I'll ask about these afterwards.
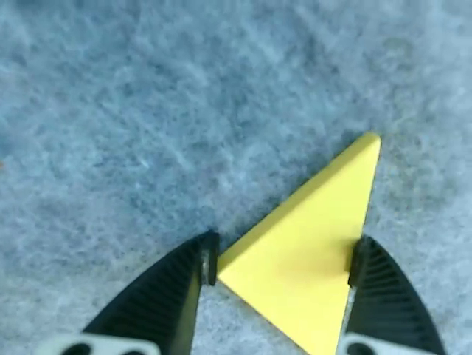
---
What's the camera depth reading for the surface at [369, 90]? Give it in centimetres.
Approx. 9.9 cm
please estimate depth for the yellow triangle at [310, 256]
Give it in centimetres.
Approx. 10.8 cm
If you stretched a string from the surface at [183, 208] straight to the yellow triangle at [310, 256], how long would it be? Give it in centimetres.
Approx. 4.4 cm
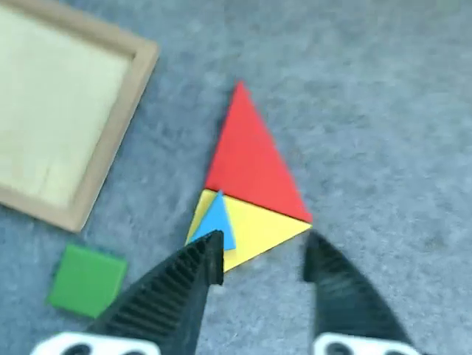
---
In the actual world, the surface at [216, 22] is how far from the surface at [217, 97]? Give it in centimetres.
Approx. 4.7 cm
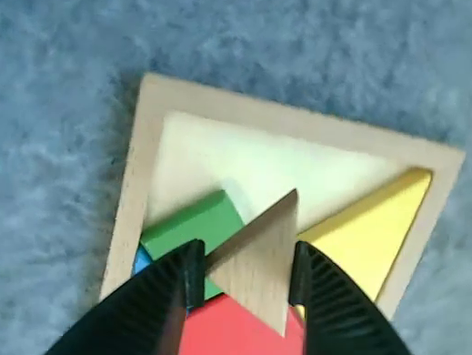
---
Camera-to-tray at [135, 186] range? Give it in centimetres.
Approx. 13.8 cm
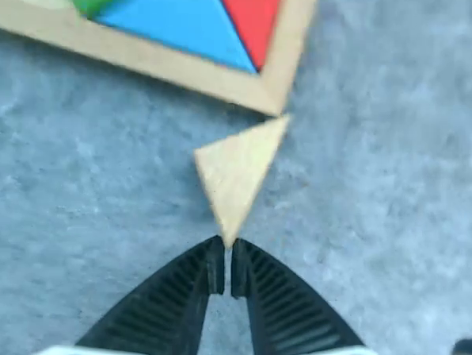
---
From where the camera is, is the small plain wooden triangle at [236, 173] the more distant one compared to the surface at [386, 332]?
No
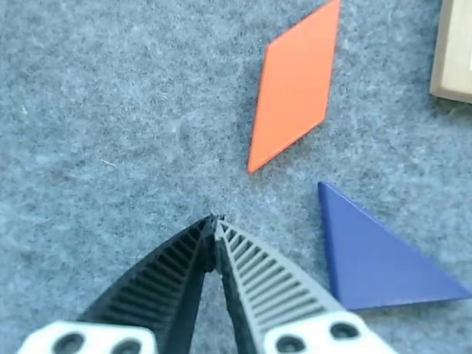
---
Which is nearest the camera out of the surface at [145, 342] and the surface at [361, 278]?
The surface at [145, 342]
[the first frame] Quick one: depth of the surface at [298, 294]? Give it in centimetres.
Approx. 11.3 cm
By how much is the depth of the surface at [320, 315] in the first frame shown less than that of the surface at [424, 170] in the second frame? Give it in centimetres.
9.4 cm
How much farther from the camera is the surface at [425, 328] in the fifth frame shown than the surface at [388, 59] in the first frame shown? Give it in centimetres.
3.1 cm
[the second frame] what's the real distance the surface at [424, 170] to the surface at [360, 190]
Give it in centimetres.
Approx. 4.4 cm
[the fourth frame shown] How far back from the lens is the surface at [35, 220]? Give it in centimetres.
Approx. 13.8 cm
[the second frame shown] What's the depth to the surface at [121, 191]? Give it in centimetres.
Approx. 19.7 cm
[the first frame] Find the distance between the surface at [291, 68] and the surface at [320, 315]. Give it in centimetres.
Approx. 8.4 cm
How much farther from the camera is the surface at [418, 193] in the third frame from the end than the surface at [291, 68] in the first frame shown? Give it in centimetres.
6.0 cm
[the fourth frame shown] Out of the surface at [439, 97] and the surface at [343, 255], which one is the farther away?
The surface at [343, 255]
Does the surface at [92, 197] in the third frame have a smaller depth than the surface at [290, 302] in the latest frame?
No
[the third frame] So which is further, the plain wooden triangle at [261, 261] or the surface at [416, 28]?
The surface at [416, 28]
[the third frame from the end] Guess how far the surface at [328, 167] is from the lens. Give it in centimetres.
Approx. 15.2 cm
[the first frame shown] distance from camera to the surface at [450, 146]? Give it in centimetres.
Approx. 10.9 cm
